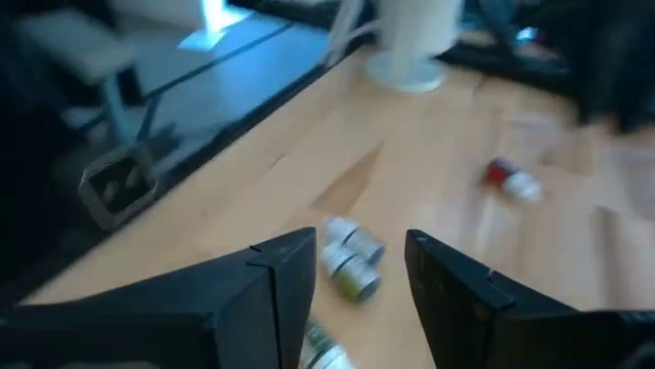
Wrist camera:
Q1. From the camera, how far is the white round cup at (416, 41)? Report lengths in cm.
A1. 37.5 centimetres

Q2. what's the real distance pixel (506, 247) to pixel (605, 36)
Report lengths in cm.
A2. 14.7 centimetres

Q3. Guess how far pixel (401, 114) is from the lens. Report lengths in cm.
A3. 37.9 centimetres

